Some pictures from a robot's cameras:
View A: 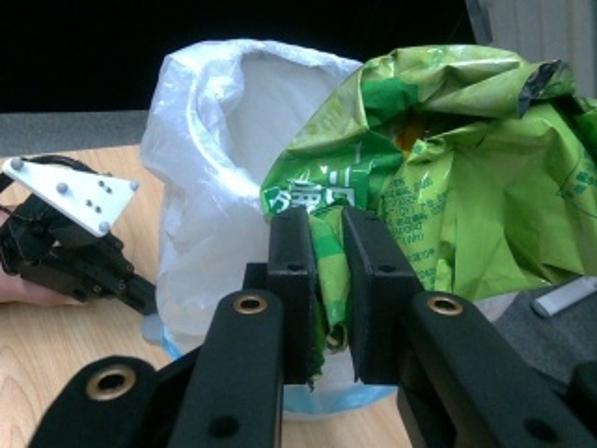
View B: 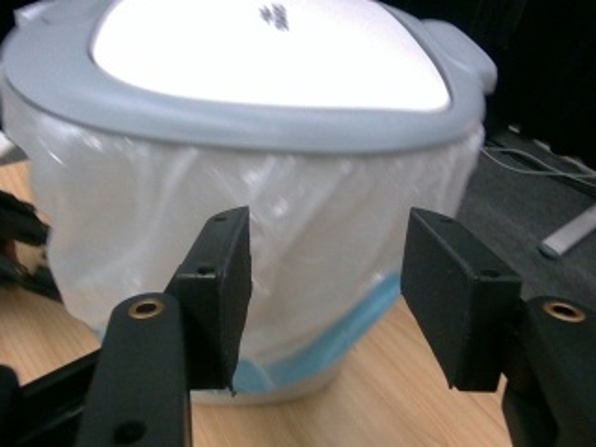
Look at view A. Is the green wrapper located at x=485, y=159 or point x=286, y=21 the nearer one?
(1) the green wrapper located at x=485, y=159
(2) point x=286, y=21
(1) the green wrapper located at x=485, y=159
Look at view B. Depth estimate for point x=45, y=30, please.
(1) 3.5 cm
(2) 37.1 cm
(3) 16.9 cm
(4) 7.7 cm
(3) 16.9 cm
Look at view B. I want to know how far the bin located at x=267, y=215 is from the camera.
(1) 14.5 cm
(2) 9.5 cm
(1) 14.5 cm
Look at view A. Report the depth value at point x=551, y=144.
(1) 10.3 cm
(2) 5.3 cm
(1) 10.3 cm
